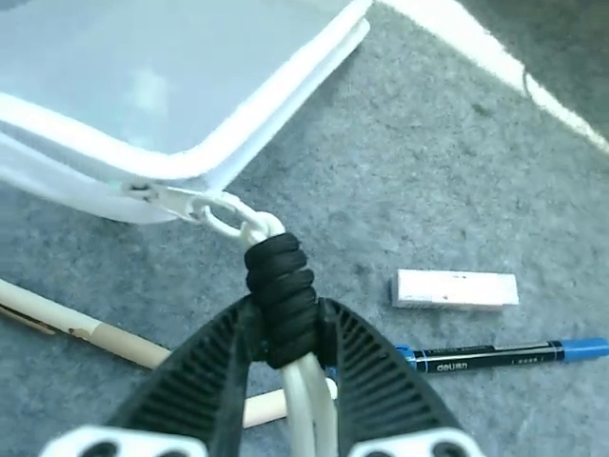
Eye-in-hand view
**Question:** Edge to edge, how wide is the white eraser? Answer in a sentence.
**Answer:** I'd put it at 0.018 m.

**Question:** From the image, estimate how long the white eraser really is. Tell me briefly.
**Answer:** Roughly 0.061 m at its longest.

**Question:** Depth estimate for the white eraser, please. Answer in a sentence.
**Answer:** It's about 0.211 m away.

